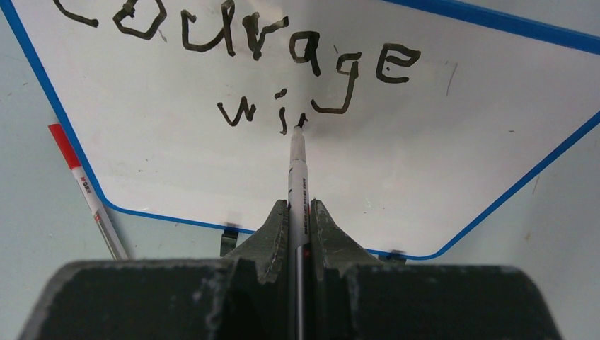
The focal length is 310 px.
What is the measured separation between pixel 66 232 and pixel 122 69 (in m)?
0.198

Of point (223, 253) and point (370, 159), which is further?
point (223, 253)

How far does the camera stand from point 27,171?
0.266 meters

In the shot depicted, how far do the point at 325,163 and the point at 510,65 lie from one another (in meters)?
0.112

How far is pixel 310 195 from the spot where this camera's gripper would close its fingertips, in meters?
0.080

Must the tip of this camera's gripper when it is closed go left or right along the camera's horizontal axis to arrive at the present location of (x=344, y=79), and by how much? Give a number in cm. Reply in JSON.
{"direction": "right", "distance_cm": 2.1}

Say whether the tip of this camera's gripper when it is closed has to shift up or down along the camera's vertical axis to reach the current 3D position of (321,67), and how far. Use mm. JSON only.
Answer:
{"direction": "up", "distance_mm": 68}

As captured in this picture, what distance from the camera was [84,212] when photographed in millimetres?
272

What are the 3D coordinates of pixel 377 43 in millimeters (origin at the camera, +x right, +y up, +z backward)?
(34, 58, -136)

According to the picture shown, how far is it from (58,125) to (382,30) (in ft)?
0.923

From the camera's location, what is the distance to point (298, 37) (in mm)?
137

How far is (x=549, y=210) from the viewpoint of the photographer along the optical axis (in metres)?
0.329

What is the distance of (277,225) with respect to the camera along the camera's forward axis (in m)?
0.106

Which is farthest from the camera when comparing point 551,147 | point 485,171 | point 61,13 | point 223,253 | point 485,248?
point 485,248

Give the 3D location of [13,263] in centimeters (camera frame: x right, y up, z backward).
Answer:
(-25.5, -8.1, -26.6)

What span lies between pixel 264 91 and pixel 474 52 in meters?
0.101

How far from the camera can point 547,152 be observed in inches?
7.02

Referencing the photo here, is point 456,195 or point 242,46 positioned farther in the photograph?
point 456,195

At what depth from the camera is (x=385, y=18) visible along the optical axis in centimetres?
12.8

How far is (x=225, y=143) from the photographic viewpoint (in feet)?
0.631

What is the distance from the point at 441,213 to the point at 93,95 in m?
0.247

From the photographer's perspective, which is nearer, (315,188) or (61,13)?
(61,13)

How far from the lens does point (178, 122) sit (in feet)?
0.593

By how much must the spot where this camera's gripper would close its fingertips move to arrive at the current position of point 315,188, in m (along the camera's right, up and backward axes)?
(0.010, 0.005, -0.073)

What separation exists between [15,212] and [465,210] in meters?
0.379

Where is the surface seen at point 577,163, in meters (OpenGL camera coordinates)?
(0.304, 0.010, -0.333)

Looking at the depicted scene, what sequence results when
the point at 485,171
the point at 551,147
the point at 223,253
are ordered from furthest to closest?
1. the point at 223,253
2. the point at 485,171
3. the point at 551,147
